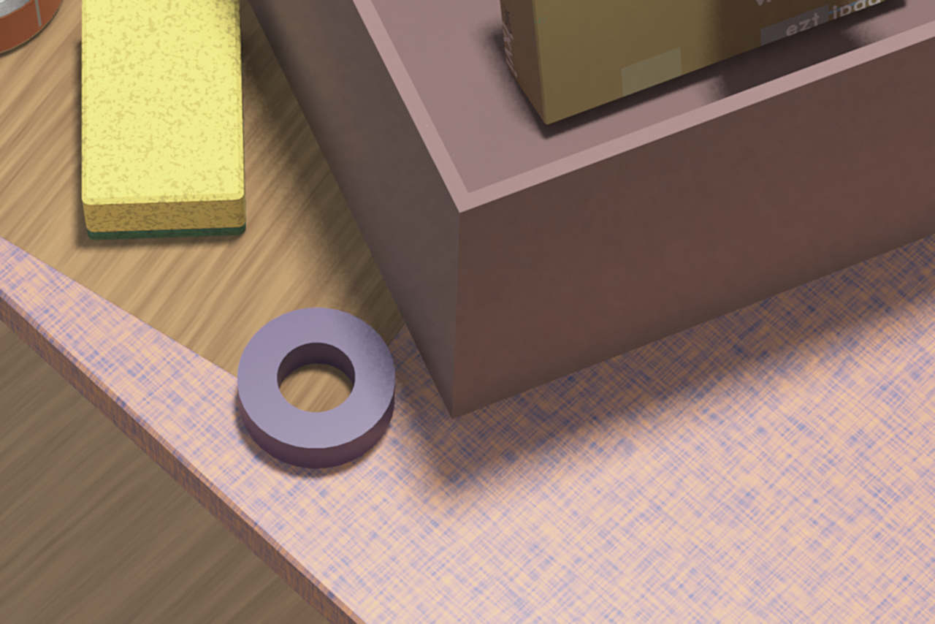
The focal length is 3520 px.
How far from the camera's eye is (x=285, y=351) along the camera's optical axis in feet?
4.698

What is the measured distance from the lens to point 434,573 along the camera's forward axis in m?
1.408

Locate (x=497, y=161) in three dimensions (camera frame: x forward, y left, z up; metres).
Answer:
(1.495, -0.013, 0.064)

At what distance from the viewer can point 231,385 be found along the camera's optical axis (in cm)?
144.6

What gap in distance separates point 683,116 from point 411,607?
234 mm

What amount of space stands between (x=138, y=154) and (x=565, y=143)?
18.3 cm

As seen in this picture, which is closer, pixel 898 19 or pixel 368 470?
pixel 368 470

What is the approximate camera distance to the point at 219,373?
1.448 meters

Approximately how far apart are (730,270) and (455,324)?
131mm

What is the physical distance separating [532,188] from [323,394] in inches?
7.32

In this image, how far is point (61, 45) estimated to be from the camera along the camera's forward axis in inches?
59.91

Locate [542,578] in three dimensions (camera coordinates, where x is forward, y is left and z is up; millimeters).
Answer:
(1408, -30, -106)

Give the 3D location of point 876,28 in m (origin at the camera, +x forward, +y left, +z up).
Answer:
(1.531, -0.178, 0.123)

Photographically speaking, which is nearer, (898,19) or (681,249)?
(681,249)

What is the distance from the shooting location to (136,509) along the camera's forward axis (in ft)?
7.710

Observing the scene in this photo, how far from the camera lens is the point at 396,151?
135.7 centimetres

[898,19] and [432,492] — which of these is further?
[898,19]

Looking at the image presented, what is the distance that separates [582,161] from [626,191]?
0.121ft

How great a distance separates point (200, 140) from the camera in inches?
57.57

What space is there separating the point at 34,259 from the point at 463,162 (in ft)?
0.608

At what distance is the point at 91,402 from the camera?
57.87 inches
